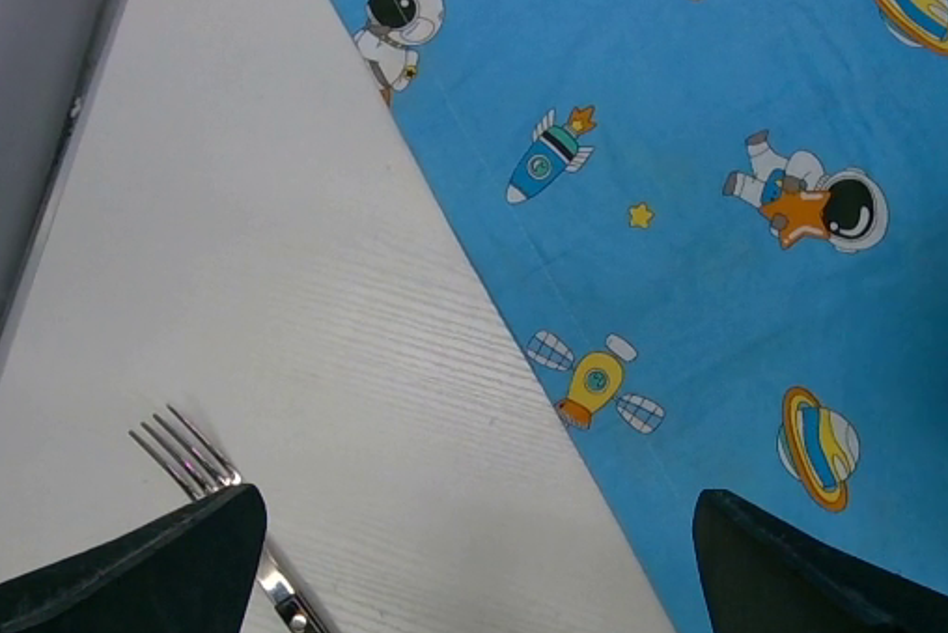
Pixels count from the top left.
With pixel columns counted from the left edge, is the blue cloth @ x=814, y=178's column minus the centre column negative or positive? positive
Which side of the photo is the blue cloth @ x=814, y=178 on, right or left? right
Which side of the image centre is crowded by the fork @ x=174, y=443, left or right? left
